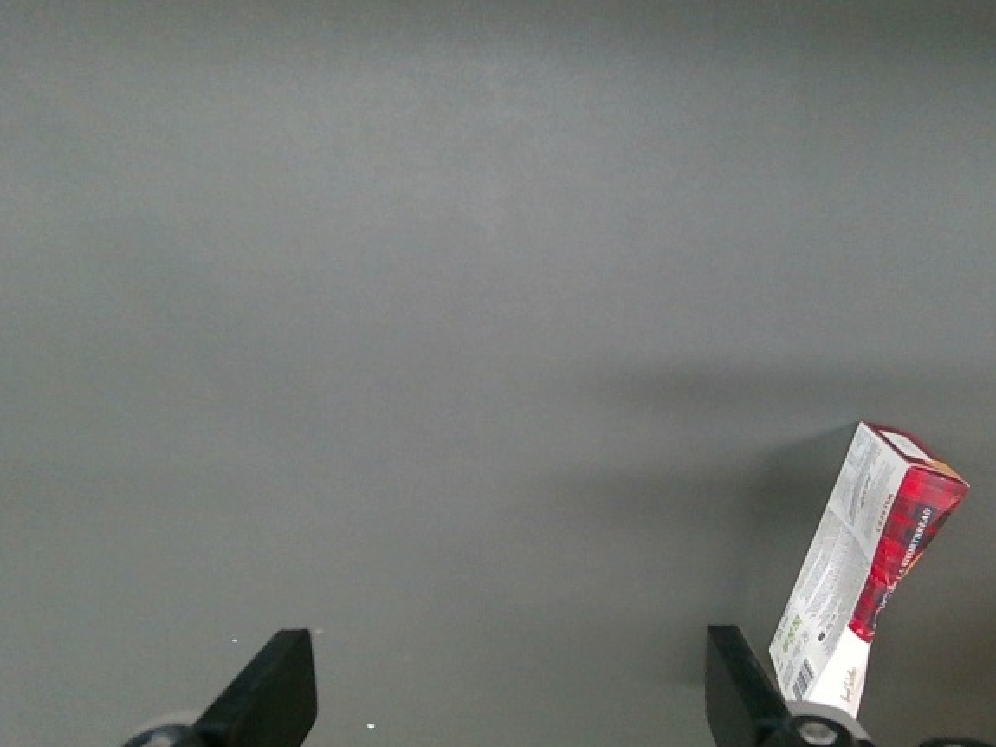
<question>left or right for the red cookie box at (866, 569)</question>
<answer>Right</answer>
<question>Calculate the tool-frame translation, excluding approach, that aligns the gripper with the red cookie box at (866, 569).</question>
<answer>Right by 8.8 inches, down by 3.8 inches</answer>
